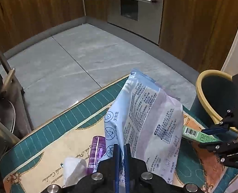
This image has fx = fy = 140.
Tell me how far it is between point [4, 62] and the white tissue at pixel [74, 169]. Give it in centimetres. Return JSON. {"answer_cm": 73.3}
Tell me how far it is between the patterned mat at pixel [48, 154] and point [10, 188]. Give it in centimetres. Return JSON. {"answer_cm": 14.8}
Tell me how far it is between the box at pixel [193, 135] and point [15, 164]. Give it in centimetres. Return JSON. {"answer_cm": 40.8}
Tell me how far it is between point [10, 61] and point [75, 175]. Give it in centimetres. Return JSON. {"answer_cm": 144.7}
